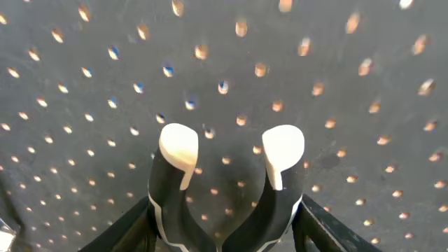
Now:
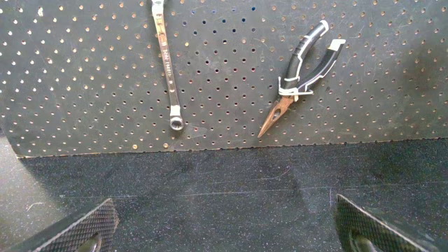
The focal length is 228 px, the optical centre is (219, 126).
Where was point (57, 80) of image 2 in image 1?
out of view
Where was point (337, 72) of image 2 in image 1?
out of view
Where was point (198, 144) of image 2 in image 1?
out of view
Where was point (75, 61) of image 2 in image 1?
out of view
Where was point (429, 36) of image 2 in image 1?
out of view
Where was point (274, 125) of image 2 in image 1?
out of view
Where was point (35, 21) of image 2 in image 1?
out of view
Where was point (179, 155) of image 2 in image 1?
out of view
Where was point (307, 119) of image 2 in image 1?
out of view
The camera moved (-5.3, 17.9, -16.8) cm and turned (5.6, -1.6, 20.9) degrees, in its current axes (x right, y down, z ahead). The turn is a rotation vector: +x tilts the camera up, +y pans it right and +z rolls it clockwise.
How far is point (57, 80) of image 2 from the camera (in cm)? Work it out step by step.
Match in image 1: out of view, so can't triangulate
Depth ≈ 32.8 cm
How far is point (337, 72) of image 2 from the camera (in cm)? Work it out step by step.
Match in image 1: out of view, so can't triangulate
Depth ≈ 32.6 cm
